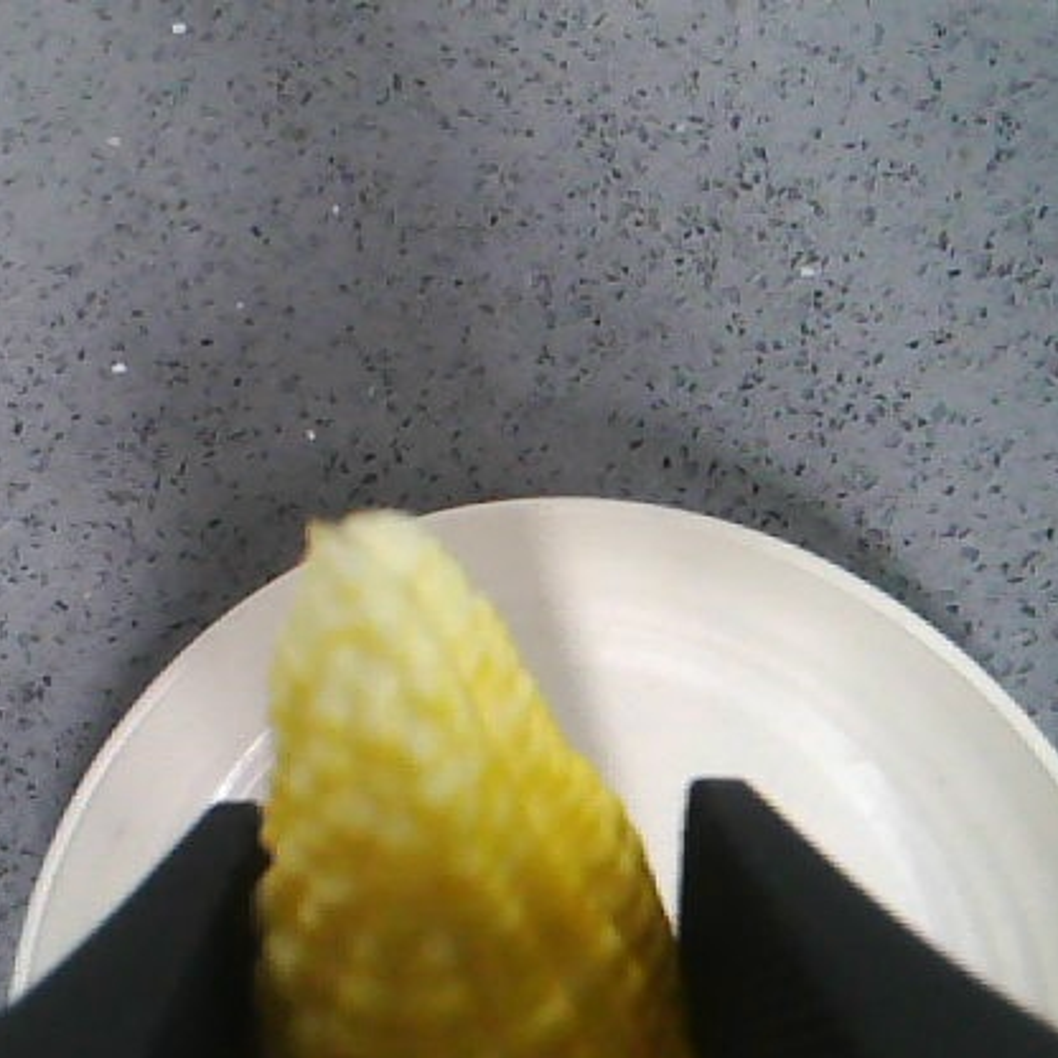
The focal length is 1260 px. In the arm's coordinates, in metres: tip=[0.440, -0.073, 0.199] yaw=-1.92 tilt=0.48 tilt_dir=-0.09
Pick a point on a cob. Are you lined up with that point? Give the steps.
Cob: pixel (448, 863)
Going straight down, the gripper lands at: (471, 871)
Offset right in the image ≈ 0.001 m
Offset up in the image ≈ 0.004 m
Image right, in the arm's axes = (cos(yaw), sin(yaw)) = (cos(-1.92), sin(-1.92)) = (-0.342, -0.940)
Image up, in the arm's axes = (-sin(yaw), cos(yaw)) = (0.940, -0.342)
Move = offset right * image right + offset up * image up = 0.001 * (-0.342, -0.940) + 0.004 * (0.940, -0.342) = (0.003, -0.002) m
Target = tip + move = (0.440, -0.073) + (0.003, -0.002) = (0.443, -0.075) m
Length of the move = sqrt(0.003^2 + (-0.002)^2) = 0.004 m
Lined up (within 0.02 m)? 0.004 < 0.02, so yes
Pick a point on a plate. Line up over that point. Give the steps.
Plate: pixel (830, 690)
Going straight down, the gripper lands at: (471, 871)
Offset right in the image ≈ 0.053 m
Offset up in the image ≈ 0.015 m
Image right, in the arm's axes = (cos(yaw), sin(yaw)) = (cos(-1.92), sin(-1.92)) = (-0.342, -0.940)
Image up, in the arm's axes = (-sin(yaw), cos(yaw)) = (0.940, -0.342)
Move = offset right * image right + offset up * image up = 0.053 * (-0.342, -0.940) + 0.015 * (0.940, -0.342) = (-0.004, -0.055) m
Target = tip + move = (0.440, -0.073) + (-0.004, -0.055) = (0.436, -0.128) m
Length of the move = sqrt((-0.004)^2 + (-0.055)^2) = 0.055 m
Lined up before the move (within 0.02 m)? 0.055 >= 0.02, so no
